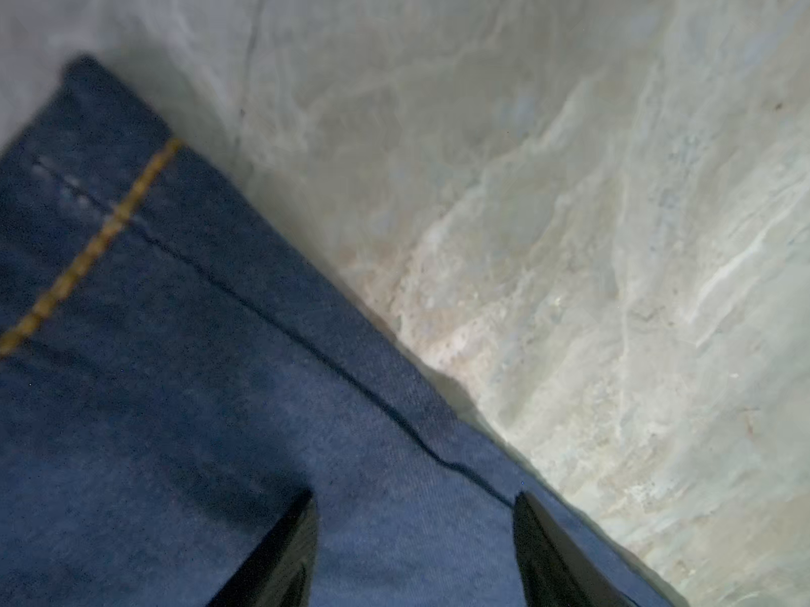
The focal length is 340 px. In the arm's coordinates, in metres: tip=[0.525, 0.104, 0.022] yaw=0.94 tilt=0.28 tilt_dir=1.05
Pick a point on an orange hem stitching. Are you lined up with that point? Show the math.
Orange hem stitching: at (66, 283)
Where the gripper would land: (408, 481)
Gap right in the image ≈ -0.059 m
Gap up in the image ≈ 0.066 m
Image right, in the arm's axes = (cos(yaw), sin(yaw)) = (cos(0.94), sin(0.94)) = (0.590, 0.808)
Image up, in the arm's axes = (-sin(yaw), cos(yaw)) = (-0.808, 0.590)
Move = gap right × image right + gap up × image up = -0.059 × (0.590, 0.808) + 0.066 × (-0.808, 0.590) = (-0.088, -0.009) m
Target = tip + move = (0.525, 0.104) + (-0.088, -0.009) = (0.437, 0.095) m
Distance to move = √((-0.088)² + (-0.009)²) = 0.088 m
Lined up (within 0.02 m)? 0.088 ≥ 0.02, so no
